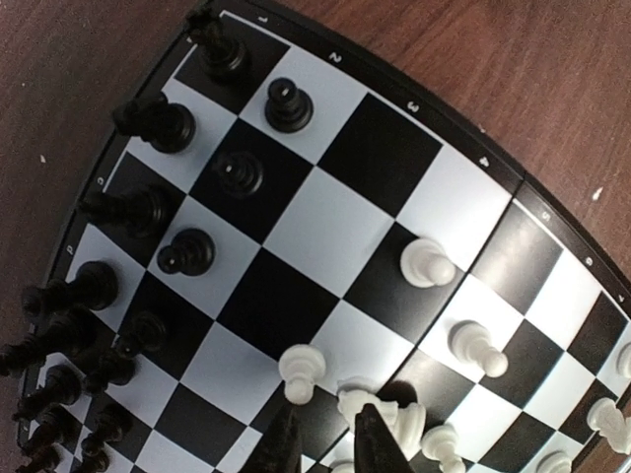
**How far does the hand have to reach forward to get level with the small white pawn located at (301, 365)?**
Roughly 0.6 inches ahead of the tips.

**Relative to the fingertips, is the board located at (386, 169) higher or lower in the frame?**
The board located at (386, 169) is higher in the frame.

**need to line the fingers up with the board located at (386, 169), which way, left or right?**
From what I can see, right.

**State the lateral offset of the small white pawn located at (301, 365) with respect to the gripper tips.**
Just about 0.4 inches left.

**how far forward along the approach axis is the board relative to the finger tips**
1.7 inches along the approach axis.

